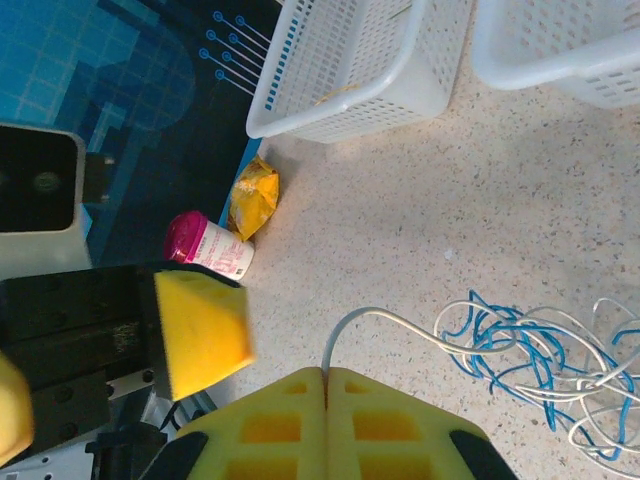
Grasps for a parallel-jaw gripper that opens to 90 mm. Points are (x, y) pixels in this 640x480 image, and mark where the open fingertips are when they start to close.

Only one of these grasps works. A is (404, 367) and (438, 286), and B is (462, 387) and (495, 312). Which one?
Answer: A

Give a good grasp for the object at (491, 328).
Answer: [[421, 354], [438, 309]]

